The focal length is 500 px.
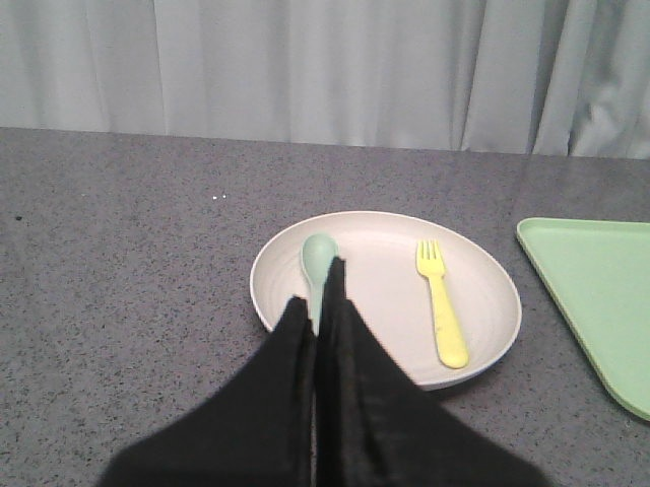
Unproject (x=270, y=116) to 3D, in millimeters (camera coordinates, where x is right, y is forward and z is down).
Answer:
(-81, 734, -154)

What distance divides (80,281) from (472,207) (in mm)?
435

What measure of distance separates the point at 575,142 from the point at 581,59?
12.9 centimetres

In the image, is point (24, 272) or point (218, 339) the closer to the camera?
point (218, 339)

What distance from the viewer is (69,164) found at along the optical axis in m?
0.646

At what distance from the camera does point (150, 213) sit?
55.4cm

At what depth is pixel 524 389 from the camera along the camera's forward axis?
37.3 centimetres

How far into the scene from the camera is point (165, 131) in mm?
743

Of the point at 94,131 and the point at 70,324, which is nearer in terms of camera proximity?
the point at 70,324

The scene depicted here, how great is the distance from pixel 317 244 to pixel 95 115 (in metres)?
0.449

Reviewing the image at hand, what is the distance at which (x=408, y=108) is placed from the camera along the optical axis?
2.405 ft

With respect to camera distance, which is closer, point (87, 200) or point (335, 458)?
point (335, 458)

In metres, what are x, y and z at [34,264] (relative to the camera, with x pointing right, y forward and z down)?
(-0.270, 0.465, 0.040)

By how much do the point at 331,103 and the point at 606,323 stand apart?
0.455m

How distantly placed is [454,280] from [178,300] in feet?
0.822

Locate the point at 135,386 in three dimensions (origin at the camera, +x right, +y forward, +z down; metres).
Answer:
(-0.134, 0.354, 0.117)

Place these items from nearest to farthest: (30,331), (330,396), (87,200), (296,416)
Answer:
1. (296,416)
2. (330,396)
3. (30,331)
4. (87,200)

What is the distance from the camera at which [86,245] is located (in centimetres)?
49.7

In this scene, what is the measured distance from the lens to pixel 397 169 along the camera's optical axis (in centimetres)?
69.2

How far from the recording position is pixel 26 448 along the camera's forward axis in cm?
30.9

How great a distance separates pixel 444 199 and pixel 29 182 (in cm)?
50.3

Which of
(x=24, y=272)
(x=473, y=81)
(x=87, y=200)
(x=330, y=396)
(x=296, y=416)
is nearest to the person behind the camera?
(x=296, y=416)

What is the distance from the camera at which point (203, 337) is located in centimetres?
39.8
